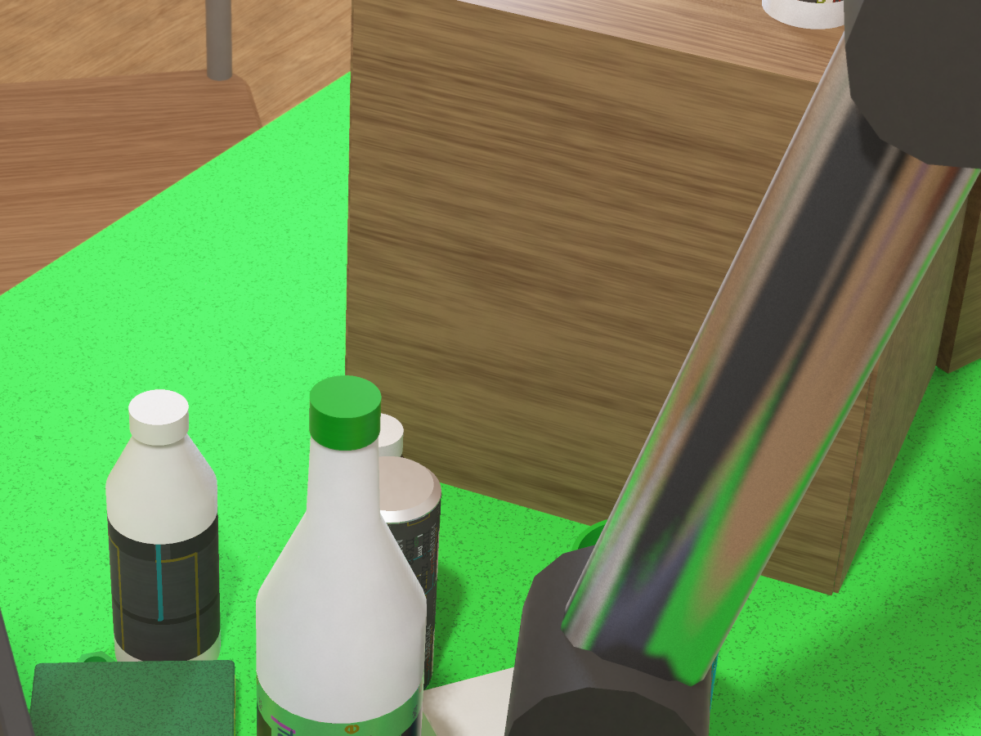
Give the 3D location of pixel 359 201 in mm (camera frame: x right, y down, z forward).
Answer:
(-74, -94, 1345)

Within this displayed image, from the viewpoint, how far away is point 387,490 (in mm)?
1213

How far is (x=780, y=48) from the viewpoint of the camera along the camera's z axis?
4.017 feet

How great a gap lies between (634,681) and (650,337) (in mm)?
349

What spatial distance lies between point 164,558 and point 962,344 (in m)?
0.577

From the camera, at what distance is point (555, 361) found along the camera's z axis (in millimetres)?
1354

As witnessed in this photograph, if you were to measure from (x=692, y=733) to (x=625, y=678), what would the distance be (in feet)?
0.122

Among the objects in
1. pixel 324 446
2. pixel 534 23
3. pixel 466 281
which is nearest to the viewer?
pixel 324 446

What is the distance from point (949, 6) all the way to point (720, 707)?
573 millimetres

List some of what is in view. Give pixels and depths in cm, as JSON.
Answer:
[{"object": "bottle", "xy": [341, 592], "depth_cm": 102.5}]

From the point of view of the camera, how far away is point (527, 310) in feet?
4.402

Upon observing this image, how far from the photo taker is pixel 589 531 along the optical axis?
4.097 feet

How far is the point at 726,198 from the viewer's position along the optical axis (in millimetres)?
1253

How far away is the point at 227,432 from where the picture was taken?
4.809 ft

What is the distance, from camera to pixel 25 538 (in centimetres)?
137.5

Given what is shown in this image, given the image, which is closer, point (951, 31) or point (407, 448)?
point (951, 31)

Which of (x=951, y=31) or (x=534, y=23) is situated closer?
(x=951, y=31)

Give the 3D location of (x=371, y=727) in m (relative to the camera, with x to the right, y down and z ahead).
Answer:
(-0.053, 0.159, 1.059)
